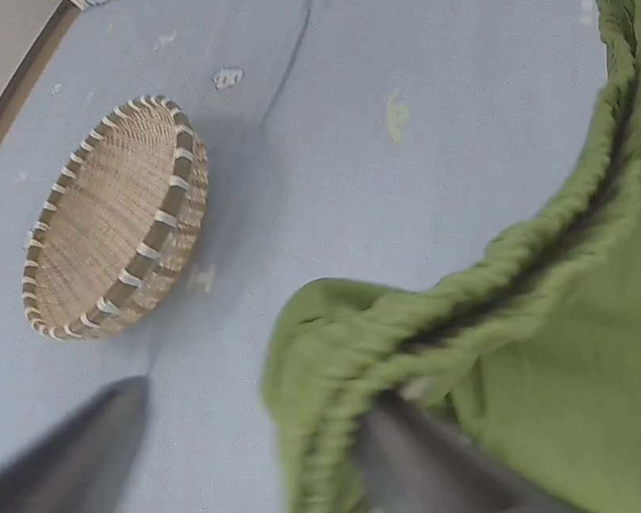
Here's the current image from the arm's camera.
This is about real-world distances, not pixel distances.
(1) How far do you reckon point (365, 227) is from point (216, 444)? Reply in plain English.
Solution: Looks like 21 cm.
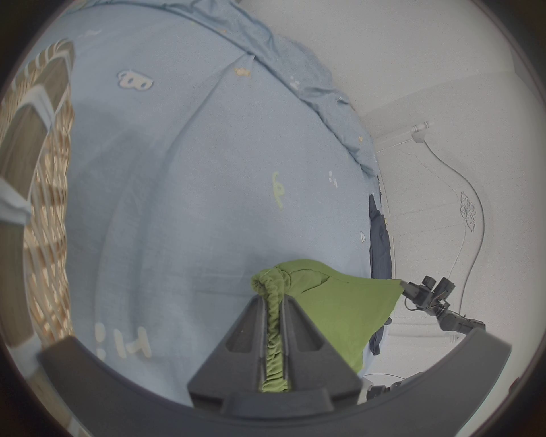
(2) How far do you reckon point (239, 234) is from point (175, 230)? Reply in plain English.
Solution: Looks like 6 cm.
